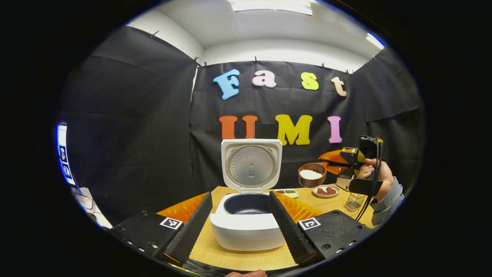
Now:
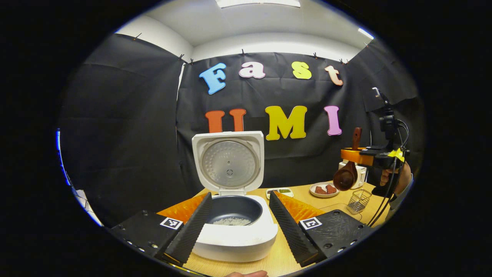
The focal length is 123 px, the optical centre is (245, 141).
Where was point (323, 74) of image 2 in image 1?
[329, 85]
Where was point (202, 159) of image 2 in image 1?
[229, 161]
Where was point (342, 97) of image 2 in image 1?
[345, 108]
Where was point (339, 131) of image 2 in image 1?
[339, 140]
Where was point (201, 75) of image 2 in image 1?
[215, 80]
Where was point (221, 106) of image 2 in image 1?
[235, 111]
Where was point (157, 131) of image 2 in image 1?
[171, 132]
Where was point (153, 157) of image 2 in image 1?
[167, 157]
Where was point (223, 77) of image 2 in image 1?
[237, 83]
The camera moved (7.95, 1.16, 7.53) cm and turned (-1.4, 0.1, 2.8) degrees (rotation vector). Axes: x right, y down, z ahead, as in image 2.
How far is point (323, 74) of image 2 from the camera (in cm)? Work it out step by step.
Match in image 1: (329, 85)
Lens distortion: too large to triangulate
Depth: about 79.9 cm
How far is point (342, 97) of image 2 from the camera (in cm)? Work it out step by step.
Match in image 1: (345, 108)
Lens distortion: too large to triangulate
Depth: about 77.9 cm
